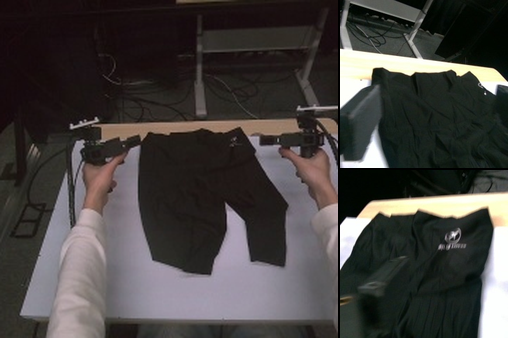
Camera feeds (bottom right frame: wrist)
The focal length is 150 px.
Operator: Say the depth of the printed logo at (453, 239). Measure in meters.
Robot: about 0.222 meters
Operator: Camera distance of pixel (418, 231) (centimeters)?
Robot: about 27.5 centimeters
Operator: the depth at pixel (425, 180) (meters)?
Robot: about 1.320 meters
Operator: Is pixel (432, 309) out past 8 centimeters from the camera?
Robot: yes
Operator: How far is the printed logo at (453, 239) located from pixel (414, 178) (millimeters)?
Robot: about 1276 millimeters
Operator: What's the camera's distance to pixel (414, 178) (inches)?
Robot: about 52.3 inches
